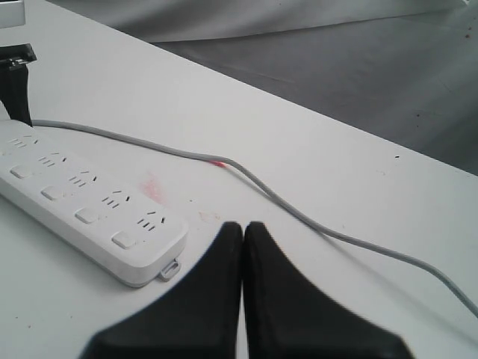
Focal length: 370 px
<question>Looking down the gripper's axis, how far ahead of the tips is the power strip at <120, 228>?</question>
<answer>Around 16.9 centimetres</answer>
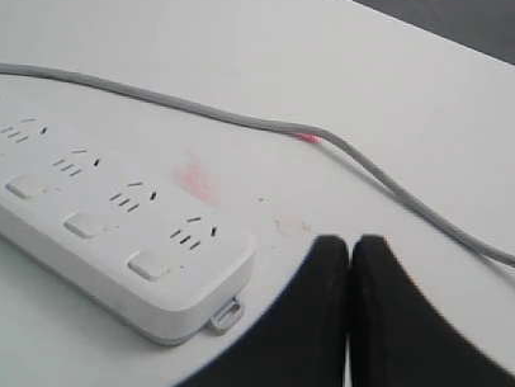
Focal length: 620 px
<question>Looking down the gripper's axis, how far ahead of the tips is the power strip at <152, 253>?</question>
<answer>Around 16.7 centimetres</answer>
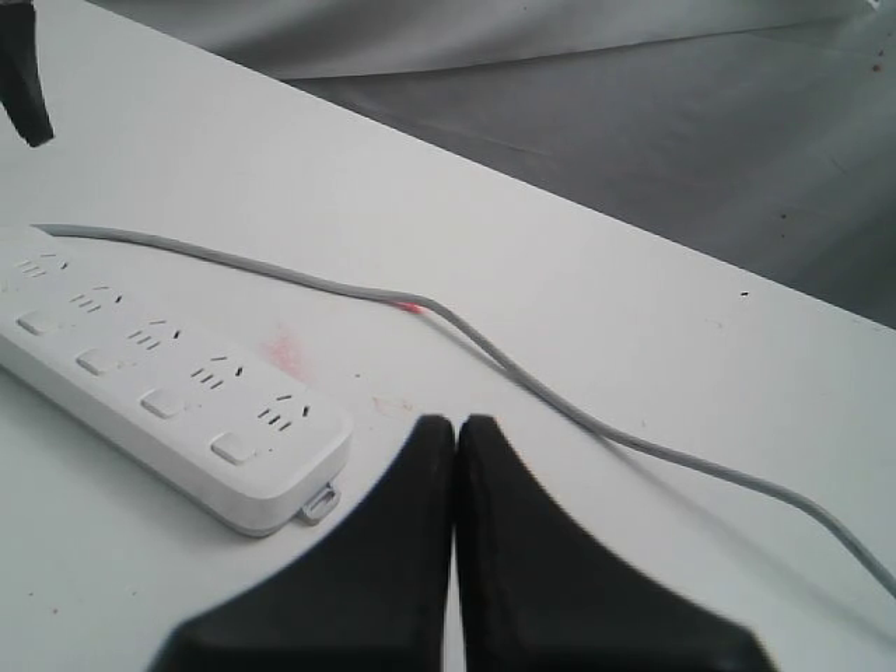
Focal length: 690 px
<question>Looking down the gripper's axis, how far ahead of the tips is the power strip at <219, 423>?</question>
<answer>Around 17.1 centimetres</answer>
